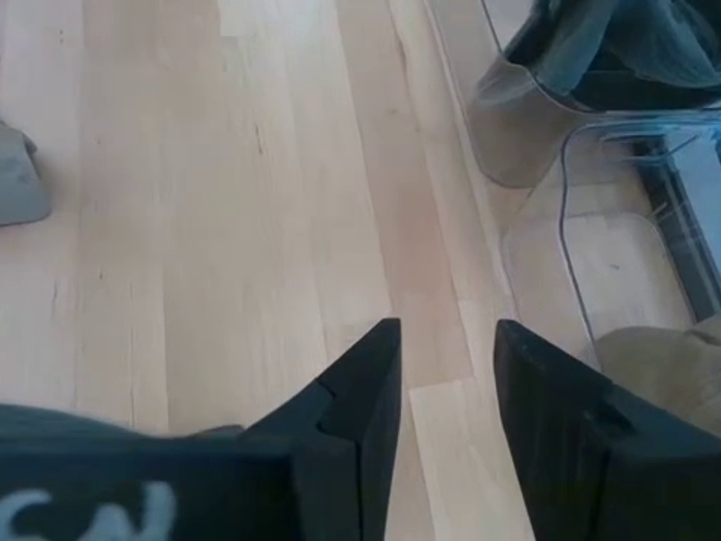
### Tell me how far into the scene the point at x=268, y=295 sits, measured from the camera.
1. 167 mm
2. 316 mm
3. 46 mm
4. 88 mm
2

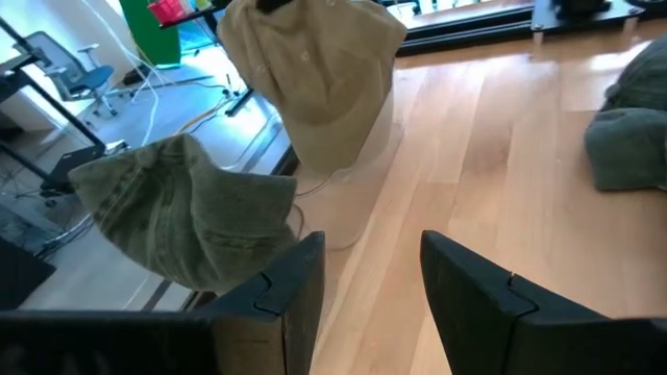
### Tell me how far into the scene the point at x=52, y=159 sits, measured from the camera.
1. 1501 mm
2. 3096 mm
2

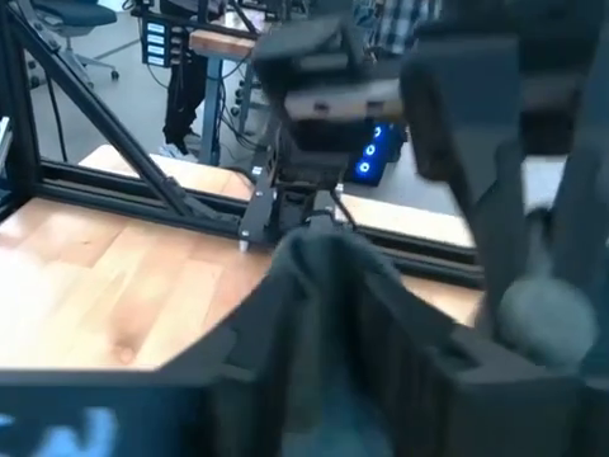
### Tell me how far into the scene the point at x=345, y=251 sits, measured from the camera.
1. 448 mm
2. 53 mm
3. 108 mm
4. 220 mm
3

